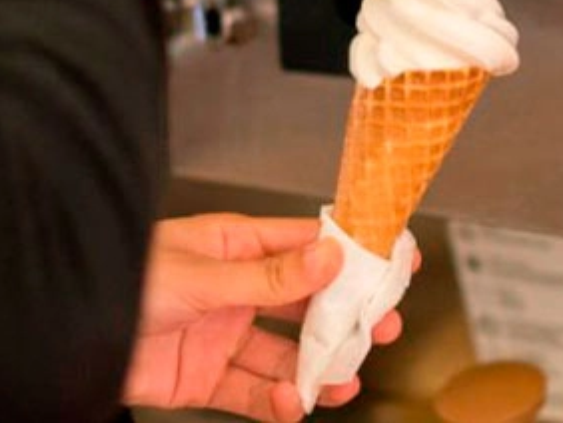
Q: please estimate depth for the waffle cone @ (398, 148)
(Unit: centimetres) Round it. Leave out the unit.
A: 135
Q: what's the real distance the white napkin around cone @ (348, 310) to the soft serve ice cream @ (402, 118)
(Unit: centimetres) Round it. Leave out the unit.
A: 10
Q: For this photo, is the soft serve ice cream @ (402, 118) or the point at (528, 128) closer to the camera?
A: soft serve ice cream @ (402, 118)
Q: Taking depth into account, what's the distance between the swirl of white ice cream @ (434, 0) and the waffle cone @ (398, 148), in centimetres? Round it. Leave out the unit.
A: 7
